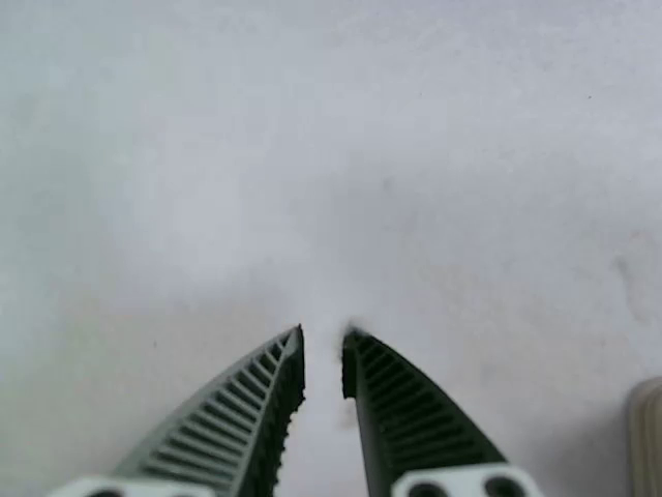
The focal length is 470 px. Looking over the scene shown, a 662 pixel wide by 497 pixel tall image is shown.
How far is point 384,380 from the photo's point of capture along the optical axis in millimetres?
103

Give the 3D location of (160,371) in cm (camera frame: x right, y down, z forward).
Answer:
(-5.3, 4.3, 15.9)

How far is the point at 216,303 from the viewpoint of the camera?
0.17 meters

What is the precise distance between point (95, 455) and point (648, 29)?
28.0 cm

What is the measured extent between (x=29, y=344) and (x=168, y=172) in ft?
0.25

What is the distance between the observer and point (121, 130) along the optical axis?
18.5 centimetres

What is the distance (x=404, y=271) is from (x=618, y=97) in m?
0.12

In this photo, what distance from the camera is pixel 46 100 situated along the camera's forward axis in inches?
7.38

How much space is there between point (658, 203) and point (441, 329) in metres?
0.10

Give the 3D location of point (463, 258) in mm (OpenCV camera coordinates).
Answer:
(54, 6, 175)

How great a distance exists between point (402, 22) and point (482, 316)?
12.9 cm

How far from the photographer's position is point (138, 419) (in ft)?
0.51

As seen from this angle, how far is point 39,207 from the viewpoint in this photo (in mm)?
174

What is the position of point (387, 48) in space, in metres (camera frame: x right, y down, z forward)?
(0.029, -0.083, 0.201)

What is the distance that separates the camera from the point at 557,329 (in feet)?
0.56

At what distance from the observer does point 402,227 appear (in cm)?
17.8

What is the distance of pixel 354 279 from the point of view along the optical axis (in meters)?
0.17
